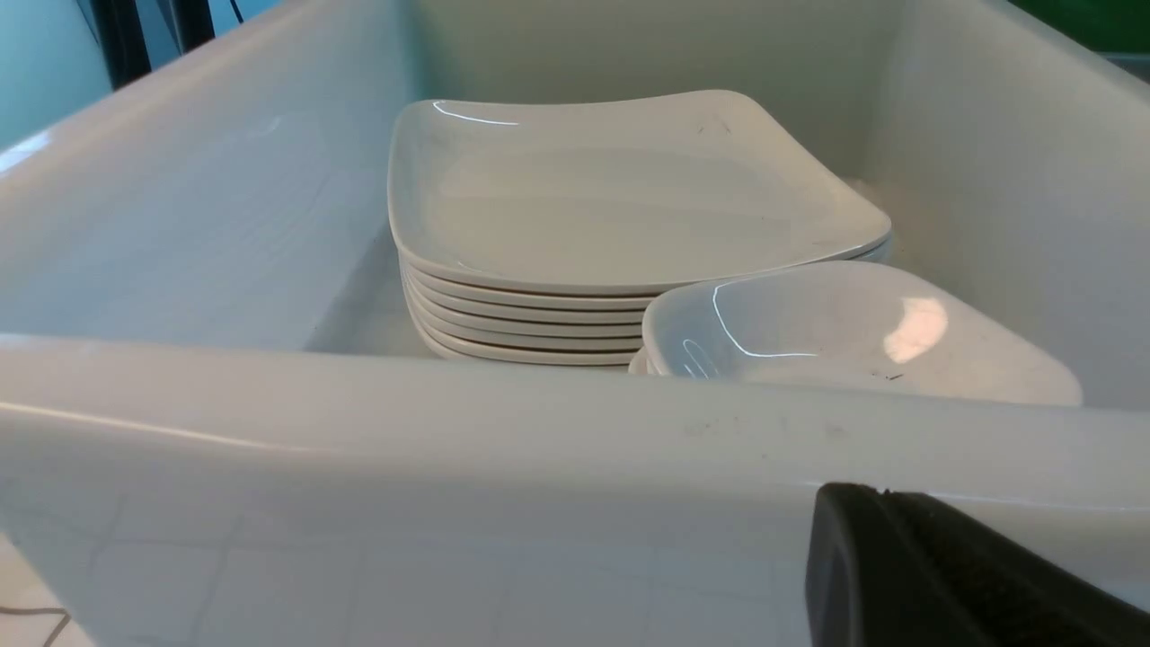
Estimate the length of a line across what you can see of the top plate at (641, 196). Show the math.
True size ≈ 24.4 cm
Edges: (389, 203), (848, 186)
Size in pixels = √((848 − 389)² + (203 − 186)²) = 459 px
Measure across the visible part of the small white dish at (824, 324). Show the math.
True size ≈ 12.6 cm
Edges: (648, 310), (1023, 339)
Size in pixels = √((1023 − 648)² + (339 − 310)²) = 376 px
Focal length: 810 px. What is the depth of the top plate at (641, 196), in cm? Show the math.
Distance from the camera = focal length × true size ÷ size in pixels = 810 × 24.4 ÷ 459 = 43.1 cm
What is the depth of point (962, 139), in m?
0.46
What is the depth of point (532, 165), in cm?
48.7
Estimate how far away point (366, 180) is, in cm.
49.9
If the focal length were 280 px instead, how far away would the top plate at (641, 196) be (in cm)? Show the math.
Distance from the camera = focal length × true size ÷ size in pixels = 280 × 24.4 ÷ 459 = 14.9 cm
